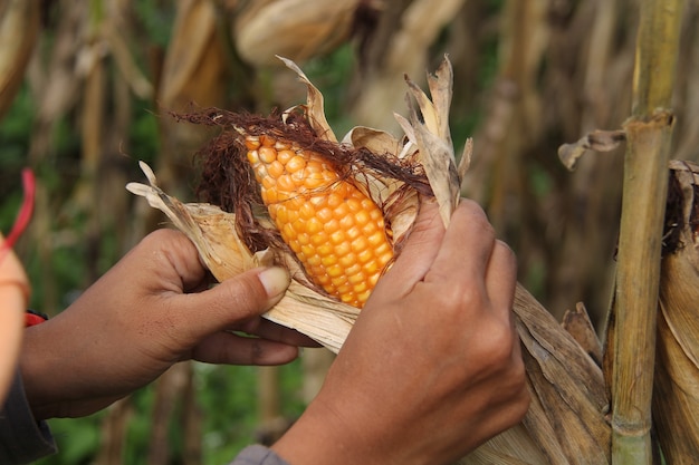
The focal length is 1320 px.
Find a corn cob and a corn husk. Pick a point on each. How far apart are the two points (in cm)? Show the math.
Corn cob: at (321, 218), depth ≈ 65.3 cm
Corn husk: at (332, 320), depth ≈ 66.4 cm
Gap across the image ≈ 5.2 cm
Depth gap = 66.4 − 65.3 = 1.1 cm
Total distance = √(gap across the image² + depth gap²) = √(5.2² + 1.1²) = 5.3 cm
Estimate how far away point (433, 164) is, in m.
0.638
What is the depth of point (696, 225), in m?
0.629
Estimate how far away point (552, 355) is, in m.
0.658
